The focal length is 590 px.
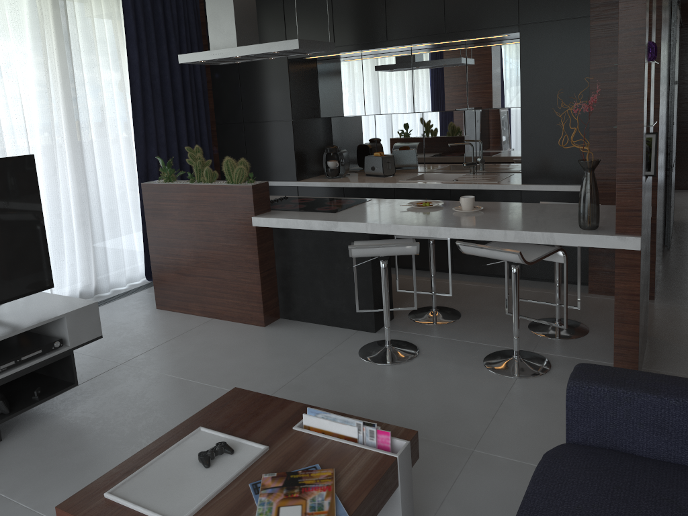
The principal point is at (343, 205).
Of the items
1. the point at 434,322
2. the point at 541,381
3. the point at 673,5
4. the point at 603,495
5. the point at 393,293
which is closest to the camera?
the point at 603,495

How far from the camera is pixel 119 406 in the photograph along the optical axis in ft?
9.91

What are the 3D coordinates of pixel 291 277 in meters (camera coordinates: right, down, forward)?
(-0.35, 0.49, 4.01)

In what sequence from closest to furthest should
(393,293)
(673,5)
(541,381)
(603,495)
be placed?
(603,495) < (541,381) < (393,293) < (673,5)

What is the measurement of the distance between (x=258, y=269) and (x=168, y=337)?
2.42 ft

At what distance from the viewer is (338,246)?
3.78m

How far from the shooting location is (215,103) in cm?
583

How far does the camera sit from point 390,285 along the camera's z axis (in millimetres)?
3931

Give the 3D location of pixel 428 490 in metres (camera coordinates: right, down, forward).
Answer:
(0.32, 1.07, 2.22)

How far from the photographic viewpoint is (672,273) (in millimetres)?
4549

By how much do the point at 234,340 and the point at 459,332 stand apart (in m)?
1.42

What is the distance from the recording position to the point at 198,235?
414 cm

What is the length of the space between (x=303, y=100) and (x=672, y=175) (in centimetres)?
345

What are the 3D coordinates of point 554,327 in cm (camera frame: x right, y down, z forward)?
(128, 74, 360)

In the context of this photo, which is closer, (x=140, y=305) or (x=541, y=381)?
(x=541, y=381)

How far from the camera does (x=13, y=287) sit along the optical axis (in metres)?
2.93

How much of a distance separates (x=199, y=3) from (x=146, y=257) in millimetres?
2478

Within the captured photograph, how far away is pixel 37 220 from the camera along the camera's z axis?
3027 millimetres

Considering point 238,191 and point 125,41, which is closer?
point 238,191

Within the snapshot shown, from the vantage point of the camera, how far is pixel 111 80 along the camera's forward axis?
493cm

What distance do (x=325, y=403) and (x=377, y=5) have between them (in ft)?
10.6

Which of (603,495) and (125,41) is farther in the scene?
(125,41)

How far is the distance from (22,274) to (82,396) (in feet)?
2.39
